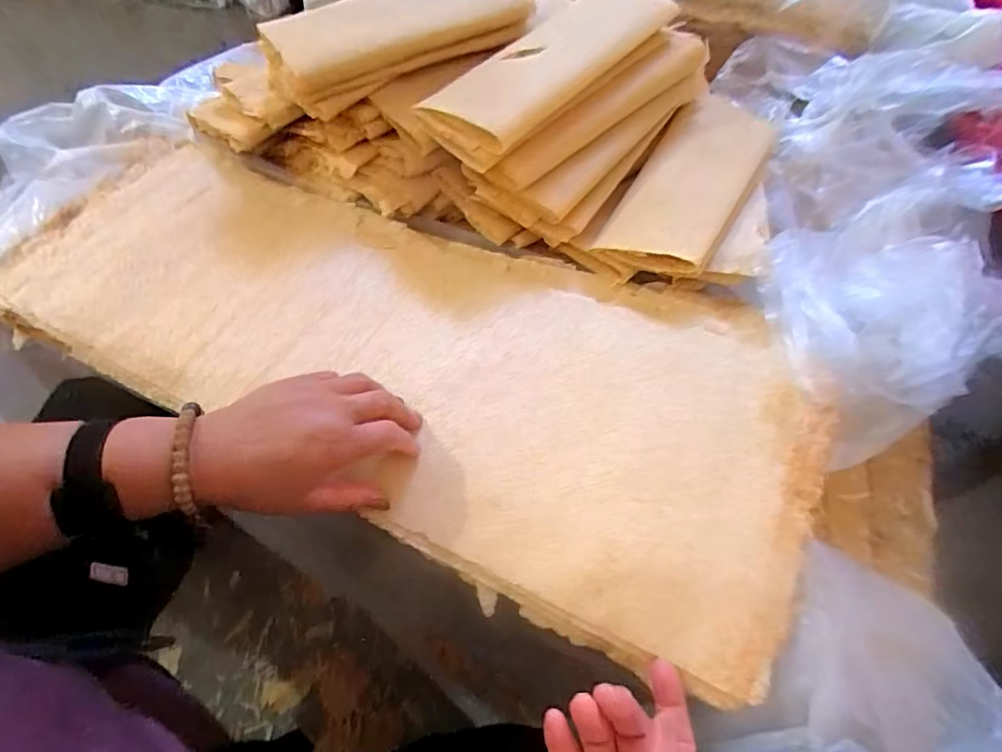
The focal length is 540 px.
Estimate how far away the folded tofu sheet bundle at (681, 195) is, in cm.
55.4
